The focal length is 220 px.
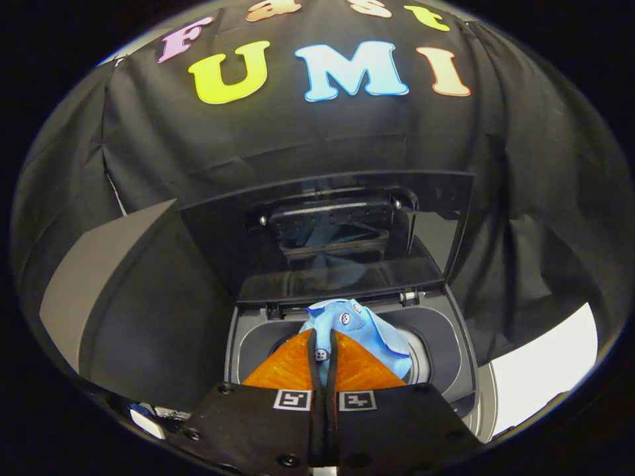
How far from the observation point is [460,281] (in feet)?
3.016

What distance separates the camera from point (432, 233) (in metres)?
0.255

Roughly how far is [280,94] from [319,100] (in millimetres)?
134

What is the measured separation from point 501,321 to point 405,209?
974 millimetres

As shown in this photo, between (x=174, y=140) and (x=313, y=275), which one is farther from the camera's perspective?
(x=174, y=140)

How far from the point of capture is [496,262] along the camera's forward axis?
0.718m

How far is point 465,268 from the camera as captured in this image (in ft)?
2.945

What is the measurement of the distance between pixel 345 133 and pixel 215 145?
0.461m

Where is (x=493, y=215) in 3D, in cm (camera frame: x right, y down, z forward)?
(78.5, -13.0, 72.8)

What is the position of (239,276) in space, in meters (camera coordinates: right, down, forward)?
(-0.116, 0.064, 0.304)

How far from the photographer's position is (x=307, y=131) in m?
0.647

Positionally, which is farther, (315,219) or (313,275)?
(313,275)

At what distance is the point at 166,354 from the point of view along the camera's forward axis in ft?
0.557

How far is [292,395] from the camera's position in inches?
2.37

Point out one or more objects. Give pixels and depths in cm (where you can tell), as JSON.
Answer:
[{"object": "lid", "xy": [355, 225], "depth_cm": 24.4}, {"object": "washing machine", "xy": [448, 337]}, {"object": "blue shirt", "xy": [377, 336]}]

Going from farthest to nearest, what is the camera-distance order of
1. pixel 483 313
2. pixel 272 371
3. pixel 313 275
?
pixel 483 313 > pixel 313 275 > pixel 272 371

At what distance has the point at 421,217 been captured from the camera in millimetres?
239

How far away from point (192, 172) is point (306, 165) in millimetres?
441
